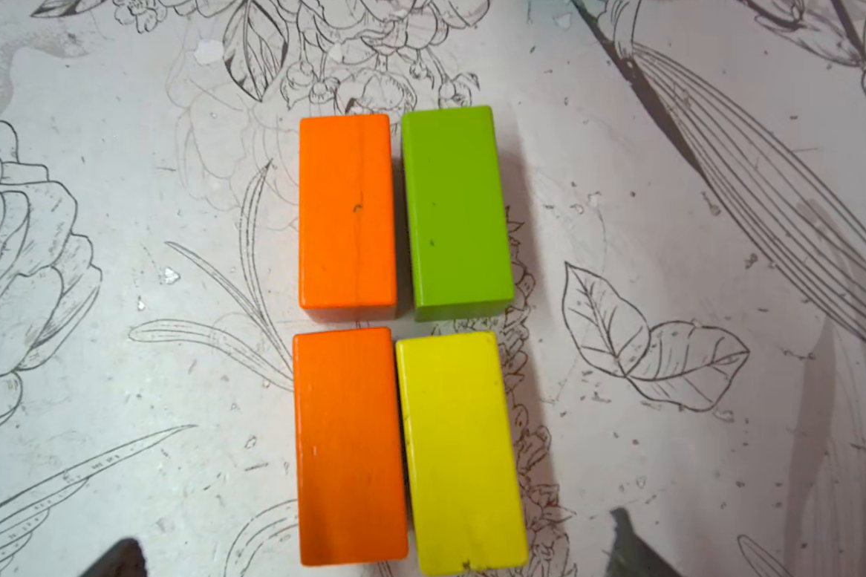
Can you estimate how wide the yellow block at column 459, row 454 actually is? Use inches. 1.2 inches
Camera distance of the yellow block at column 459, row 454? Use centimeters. 14.1 centimeters
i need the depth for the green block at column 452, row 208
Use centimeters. 15.6 centimeters
